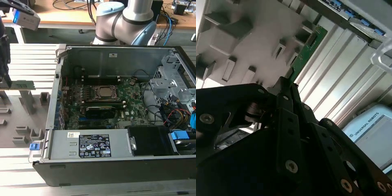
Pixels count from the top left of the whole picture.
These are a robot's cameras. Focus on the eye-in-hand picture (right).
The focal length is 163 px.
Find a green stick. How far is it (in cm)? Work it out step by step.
Pixel: (305, 50)
Opposite edges: (289, 78), (322, 28)
Size in the image = √((322 − 289)² + (78 − 28)²) = 60 px
Actual size ≈ 5.6 cm
Depth = focal length × actual size ÷ size in the image = 163 × 5.6 ÷ 60 = 15.2 cm
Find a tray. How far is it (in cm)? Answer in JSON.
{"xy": [256, 41], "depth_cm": 33.2}
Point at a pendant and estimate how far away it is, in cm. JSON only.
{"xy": [378, 130], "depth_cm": 41.6}
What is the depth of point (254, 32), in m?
0.323
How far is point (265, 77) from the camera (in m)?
0.375
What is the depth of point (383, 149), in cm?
46.1
